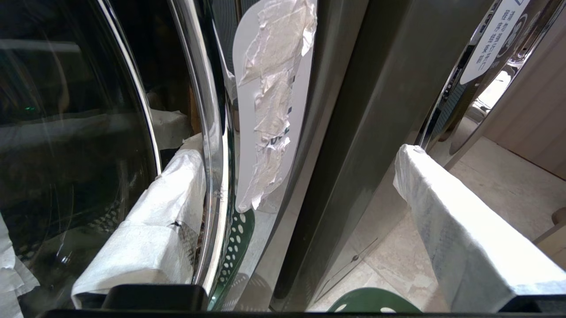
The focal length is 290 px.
does the spot at (404, 261) exceed 500mm in distance from the camera
Answer:
Yes
Give an estimate of the distance between the spot at (409, 235) and the spot at (404, 261). Answer in millimetres. Roughly is fine.
Answer:
106mm
Depth of the spot at (410, 271) from the viewer, in millimetres? Roughly is fine.
Answer:
795mm
Find the depth of the spot at (409, 235). Answer in millimetres. Roughly is fine.
Answer:
890mm
At what distance from the camera does the spot at (395, 246) appear, in millimetres? Roughly is fine.
Answer:
847mm
Between the spot at (395, 246) and the spot at (410, 271), how far is it, in millimetres? Roughly is fine.
Answer:
80mm
